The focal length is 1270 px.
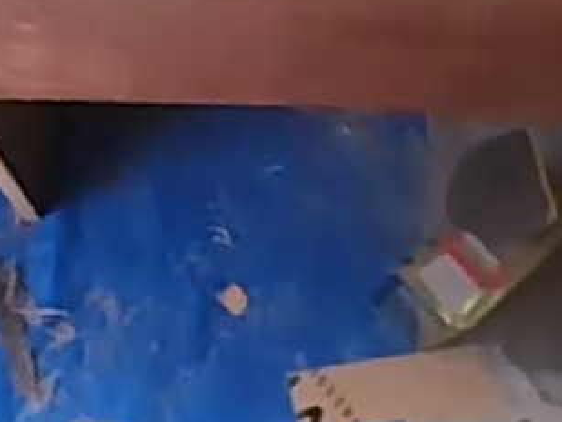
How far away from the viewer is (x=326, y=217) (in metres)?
1.417

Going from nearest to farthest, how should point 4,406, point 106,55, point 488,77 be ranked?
point 488,77 < point 106,55 < point 4,406

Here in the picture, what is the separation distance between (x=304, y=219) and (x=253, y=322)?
0.417ft

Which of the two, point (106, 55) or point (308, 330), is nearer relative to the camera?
point (106, 55)

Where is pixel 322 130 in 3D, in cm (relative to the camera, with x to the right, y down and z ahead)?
(4.6, -9.1, 143.2)

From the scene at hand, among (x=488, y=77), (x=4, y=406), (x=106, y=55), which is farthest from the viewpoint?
(x=4, y=406)

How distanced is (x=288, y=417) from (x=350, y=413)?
6.6cm

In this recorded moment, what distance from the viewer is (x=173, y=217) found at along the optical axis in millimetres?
1410

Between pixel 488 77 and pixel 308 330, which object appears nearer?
pixel 488 77

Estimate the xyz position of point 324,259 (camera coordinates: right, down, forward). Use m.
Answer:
(0.047, 0.052, 1.412)

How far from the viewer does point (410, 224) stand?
1.408 m

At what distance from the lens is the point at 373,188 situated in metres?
1.415

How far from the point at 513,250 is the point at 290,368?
31.9 cm

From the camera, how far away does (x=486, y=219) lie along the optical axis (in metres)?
1.186

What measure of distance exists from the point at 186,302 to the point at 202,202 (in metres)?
0.112

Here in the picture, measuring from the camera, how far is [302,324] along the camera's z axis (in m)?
1.405

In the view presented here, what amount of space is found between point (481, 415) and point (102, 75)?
655mm

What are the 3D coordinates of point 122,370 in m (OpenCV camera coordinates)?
(-0.171, 0.172, 1.376)

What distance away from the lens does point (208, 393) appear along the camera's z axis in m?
1.383

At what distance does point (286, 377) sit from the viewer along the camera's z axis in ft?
4.567

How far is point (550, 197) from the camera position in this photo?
1.144m

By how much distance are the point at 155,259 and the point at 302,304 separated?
169mm

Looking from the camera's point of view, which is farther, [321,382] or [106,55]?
[321,382]
